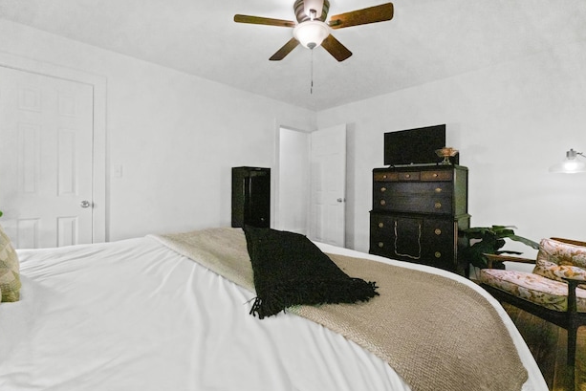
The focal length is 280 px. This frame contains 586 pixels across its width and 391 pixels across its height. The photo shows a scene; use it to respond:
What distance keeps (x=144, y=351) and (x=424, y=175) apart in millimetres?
3042

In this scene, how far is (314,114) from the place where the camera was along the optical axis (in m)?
4.81

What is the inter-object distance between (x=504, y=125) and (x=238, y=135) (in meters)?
3.17

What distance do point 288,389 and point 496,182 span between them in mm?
3403

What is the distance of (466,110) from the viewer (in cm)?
323

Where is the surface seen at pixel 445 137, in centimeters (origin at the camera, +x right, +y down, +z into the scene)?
(188, -72, 337)

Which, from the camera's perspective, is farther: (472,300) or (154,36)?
(154,36)

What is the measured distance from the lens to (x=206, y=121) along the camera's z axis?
354 centimetres

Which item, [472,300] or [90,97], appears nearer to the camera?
[472,300]

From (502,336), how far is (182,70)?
3635mm

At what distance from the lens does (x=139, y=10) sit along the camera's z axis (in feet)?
7.23

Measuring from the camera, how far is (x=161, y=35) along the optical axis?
8.37 feet

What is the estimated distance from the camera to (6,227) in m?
2.35

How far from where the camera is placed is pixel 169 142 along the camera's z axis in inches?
127

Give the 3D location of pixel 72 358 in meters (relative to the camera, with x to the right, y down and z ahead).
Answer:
(-0.51, 0.38, 0.65)

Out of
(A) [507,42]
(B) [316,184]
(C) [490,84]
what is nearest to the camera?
(A) [507,42]

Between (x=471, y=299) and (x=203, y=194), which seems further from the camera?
(x=203, y=194)

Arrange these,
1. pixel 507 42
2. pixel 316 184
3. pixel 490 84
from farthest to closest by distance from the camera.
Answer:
pixel 316 184, pixel 490 84, pixel 507 42

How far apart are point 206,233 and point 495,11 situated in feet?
9.11

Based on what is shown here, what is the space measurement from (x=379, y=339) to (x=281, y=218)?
14.9 feet

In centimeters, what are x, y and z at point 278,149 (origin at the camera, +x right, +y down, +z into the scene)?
(-22, -71, 429)

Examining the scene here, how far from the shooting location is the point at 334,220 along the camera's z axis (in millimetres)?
4342

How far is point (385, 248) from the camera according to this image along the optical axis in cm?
331
